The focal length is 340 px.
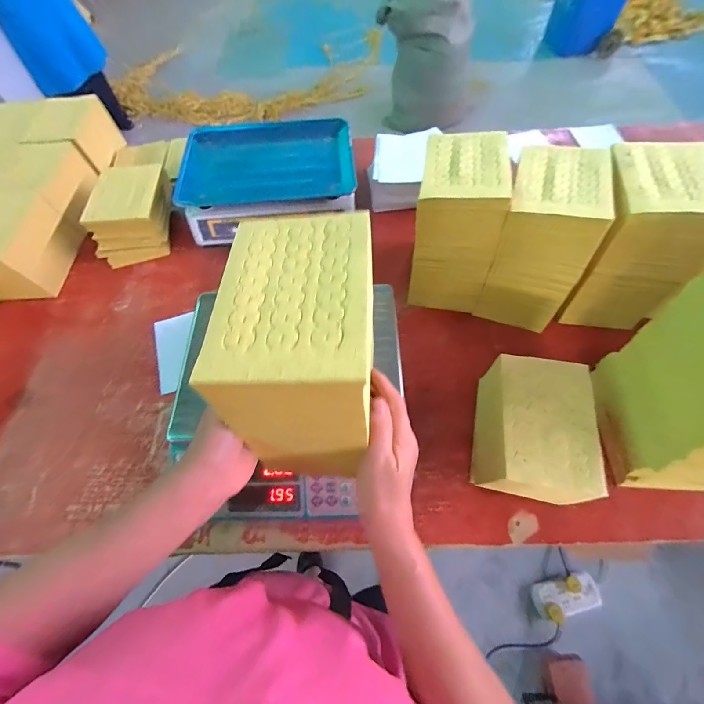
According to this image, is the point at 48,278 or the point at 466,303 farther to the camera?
the point at 48,278

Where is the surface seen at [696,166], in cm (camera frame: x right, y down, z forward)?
(45.7, -24.6, 45.8)

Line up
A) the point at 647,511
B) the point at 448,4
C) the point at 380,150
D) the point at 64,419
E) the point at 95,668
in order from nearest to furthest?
the point at 95,668 < the point at 647,511 < the point at 64,419 < the point at 380,150 < the point at 448,4

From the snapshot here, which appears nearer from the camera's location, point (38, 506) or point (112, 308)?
point (38, 506)

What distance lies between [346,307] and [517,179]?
15.11 inches

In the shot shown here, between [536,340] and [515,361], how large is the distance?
0.16m

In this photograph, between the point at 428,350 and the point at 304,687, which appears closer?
the point at 304,687

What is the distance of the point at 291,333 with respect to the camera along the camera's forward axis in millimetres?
242

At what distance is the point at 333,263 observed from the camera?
10.73 inches

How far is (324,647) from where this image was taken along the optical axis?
0.26m

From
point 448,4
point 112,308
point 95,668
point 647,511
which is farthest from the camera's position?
point 448,4

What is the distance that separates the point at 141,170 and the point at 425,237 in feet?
1.84

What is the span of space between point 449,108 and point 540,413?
7.511 feet

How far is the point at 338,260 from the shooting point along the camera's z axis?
10.73 inches

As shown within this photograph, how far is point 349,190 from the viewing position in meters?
0.63

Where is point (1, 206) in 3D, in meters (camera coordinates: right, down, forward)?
(-0.622, -0.259, 0.613)

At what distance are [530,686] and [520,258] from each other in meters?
1.28

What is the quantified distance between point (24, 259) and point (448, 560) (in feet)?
4.82

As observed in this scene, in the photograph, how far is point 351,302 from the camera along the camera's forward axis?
24.8 centimetres

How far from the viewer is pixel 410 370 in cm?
56.9

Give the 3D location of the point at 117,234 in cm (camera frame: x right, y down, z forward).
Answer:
(-43.7, -21.9, 64.3)

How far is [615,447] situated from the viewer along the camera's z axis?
0.47 m

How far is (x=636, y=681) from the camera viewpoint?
40.30 inches
